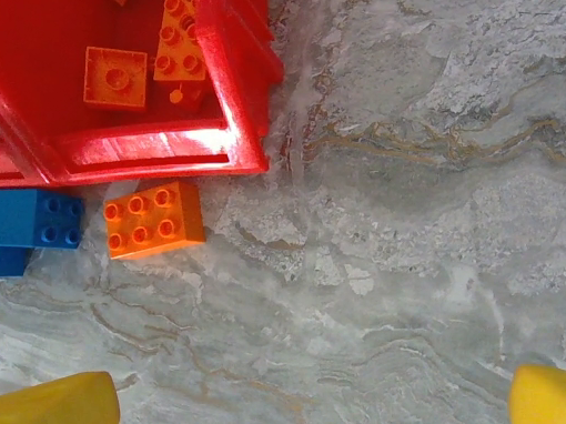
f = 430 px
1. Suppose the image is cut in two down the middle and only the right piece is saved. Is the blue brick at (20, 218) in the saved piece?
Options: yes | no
no
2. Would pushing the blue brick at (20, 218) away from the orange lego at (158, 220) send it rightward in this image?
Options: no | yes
no
